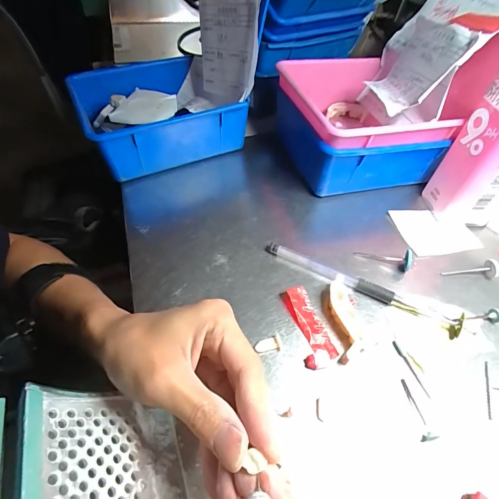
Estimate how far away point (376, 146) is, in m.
0.340
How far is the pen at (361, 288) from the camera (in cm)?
28.9
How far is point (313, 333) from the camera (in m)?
0.257
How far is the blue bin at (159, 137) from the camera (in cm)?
40.3
